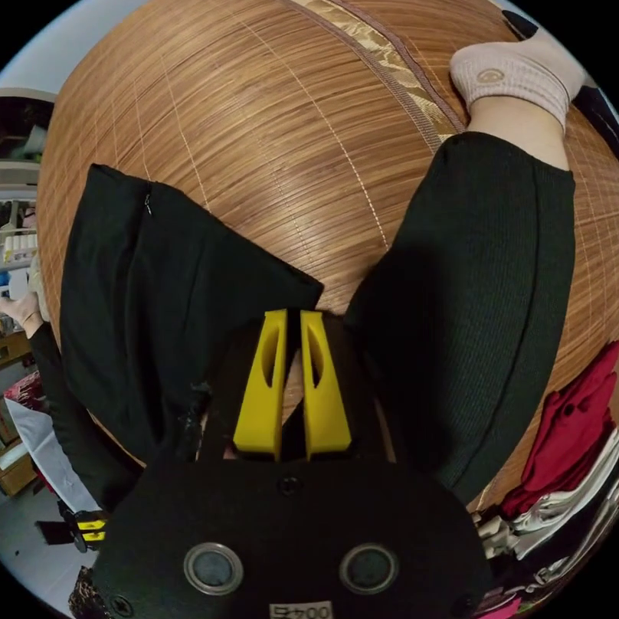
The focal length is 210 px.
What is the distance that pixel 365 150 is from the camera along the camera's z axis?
0.682 ft

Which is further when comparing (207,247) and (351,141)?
(207,247)

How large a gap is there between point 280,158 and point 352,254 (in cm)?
14.9

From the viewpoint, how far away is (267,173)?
23.1 centimetres

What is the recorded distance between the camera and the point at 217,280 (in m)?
0.266

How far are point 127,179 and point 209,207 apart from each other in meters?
0.204

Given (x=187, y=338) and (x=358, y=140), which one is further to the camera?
(x=187, y=338)

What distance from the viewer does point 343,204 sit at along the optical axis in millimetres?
228

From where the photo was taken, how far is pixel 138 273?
0.925 feet

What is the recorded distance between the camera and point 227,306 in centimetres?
27.1

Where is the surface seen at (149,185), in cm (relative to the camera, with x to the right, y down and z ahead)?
(-25.3, -20.5, 25.1)

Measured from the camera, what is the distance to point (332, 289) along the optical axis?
0.838ft

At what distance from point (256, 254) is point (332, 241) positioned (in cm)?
9.3

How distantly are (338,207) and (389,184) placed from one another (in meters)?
0.067

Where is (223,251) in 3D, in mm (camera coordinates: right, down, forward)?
(-111, -76, 259)

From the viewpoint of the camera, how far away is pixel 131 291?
286 millimetres

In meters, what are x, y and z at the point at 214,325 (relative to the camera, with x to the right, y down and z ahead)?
(-0.134, 0.022, 0.280)

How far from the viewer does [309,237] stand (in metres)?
0.242

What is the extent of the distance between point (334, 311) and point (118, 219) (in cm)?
39.5

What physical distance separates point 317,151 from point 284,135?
0.164 feet

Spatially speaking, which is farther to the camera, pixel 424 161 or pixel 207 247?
pixel 207 247
